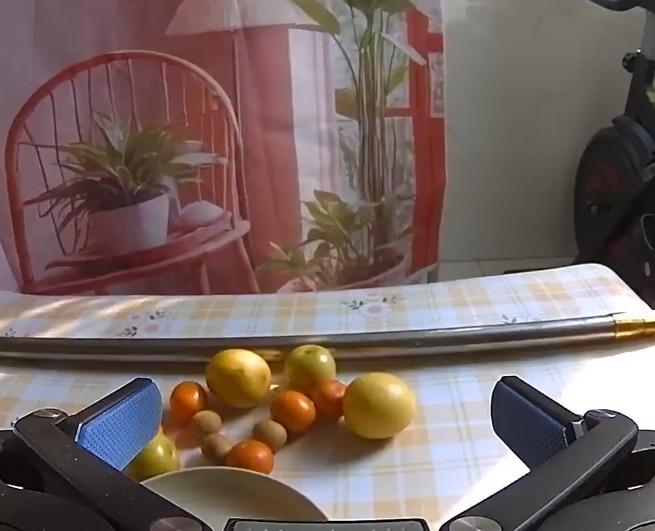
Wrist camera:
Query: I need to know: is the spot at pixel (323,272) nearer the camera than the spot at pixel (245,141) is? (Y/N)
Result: N
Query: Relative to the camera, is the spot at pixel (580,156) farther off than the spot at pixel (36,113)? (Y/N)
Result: Y
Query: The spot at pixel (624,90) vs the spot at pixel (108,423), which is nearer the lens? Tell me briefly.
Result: The spot at pixel (108,423), by the look of it.
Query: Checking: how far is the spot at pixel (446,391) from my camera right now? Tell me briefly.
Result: Close to 459 mm.
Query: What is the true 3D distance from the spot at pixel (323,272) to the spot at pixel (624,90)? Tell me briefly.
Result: They're about 1122 mm apart.
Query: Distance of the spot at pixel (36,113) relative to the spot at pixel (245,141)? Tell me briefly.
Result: Estimated: 370 mm.
